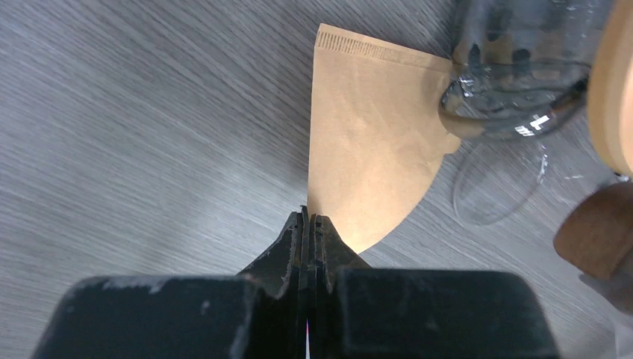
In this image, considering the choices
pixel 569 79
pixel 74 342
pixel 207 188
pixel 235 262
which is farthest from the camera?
pixel 235 262

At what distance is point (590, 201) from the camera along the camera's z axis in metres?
0.168

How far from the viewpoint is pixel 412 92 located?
0.197m

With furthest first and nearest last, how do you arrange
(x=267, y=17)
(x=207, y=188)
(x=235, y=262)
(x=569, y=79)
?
(x=235, y=262)
(x=207, y=188)
(x=267, y=17)
(x=569, y=79)

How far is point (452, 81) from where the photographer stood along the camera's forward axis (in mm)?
183

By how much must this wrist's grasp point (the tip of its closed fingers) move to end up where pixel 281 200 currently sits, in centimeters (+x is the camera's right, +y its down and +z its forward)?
(-1.9, -0.5, 6.1)

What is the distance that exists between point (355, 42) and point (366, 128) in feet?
0.162

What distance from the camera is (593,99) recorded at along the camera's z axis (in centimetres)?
11.3

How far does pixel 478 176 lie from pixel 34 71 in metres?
0.276

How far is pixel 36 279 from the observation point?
189 mm

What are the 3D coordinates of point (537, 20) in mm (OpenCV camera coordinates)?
(102, -74, 148)

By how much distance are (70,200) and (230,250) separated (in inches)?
3.72

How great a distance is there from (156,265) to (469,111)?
217 millimetres

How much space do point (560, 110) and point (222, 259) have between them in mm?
202

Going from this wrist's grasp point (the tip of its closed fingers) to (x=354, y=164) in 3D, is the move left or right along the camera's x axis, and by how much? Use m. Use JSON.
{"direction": "right", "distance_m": 0.027}

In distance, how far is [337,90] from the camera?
0.604 ft

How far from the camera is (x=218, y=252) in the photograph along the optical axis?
0.214 m

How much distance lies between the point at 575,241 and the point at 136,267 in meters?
0.252

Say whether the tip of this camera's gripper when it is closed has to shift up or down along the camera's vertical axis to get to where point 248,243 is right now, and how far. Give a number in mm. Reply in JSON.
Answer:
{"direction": "down", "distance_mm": 24}

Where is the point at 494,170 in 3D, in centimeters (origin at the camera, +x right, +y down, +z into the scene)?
(13.7, -0.7, 24.7)

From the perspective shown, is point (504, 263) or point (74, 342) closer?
point (74, 342)

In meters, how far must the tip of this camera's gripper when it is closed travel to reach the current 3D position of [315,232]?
0.036

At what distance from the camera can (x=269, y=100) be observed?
0.592ft

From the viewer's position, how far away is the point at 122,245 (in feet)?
0.638

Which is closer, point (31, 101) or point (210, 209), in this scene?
point (31, 101)

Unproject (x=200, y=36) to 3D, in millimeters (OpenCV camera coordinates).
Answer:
(-57, -71, 158)
